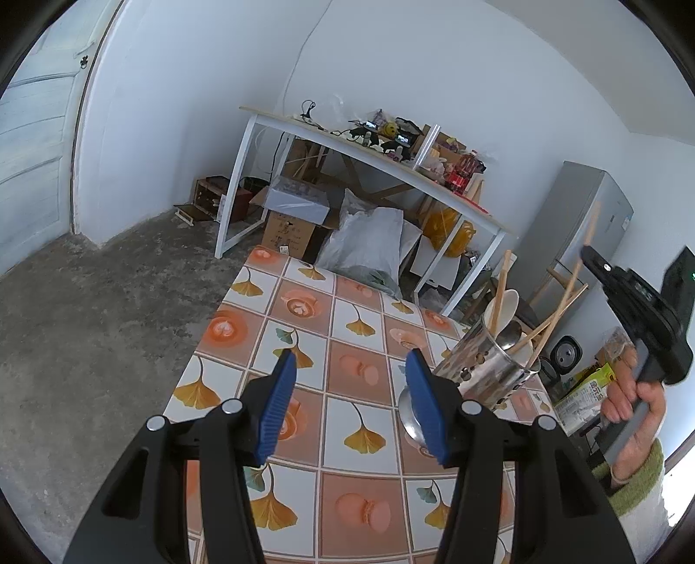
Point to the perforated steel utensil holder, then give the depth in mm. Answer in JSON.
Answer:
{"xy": [491, 369], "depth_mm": 237}

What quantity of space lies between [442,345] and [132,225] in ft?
5.01

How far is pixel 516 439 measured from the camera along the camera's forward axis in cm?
6.2

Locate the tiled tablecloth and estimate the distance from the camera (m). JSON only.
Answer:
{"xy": [348, 417], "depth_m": 0.288}

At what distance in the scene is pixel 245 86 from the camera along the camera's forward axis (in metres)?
1.32

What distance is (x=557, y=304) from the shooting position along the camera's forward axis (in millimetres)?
1735

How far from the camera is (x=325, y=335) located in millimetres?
386

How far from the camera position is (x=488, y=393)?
9.55 inches

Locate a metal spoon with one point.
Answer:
(411, 419)

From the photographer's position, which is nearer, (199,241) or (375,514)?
(375,514)

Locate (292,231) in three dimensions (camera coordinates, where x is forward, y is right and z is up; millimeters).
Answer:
(1216, -257, 284)

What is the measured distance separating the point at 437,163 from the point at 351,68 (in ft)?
3.74

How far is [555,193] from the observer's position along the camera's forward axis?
5.605ft

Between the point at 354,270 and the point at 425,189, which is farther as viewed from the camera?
the point at 354,270

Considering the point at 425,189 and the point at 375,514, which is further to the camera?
the point at 425,189

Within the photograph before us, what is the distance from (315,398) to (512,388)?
22.3 cm

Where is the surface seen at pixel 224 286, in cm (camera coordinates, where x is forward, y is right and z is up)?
(106.2, -52.7, 2.3)

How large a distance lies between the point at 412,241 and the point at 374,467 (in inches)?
57.48

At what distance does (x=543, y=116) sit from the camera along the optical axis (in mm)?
1493

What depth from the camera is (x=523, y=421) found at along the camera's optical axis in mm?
394
